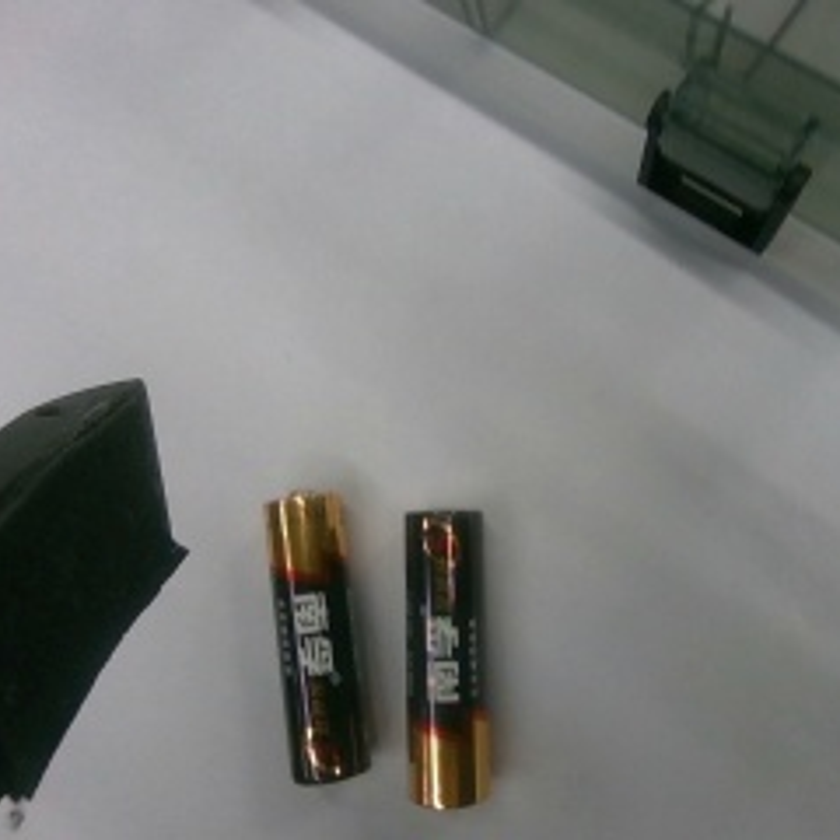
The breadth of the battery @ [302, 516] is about 13 mm.
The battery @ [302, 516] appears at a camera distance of 137 mm.
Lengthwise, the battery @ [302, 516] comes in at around 50 mm.
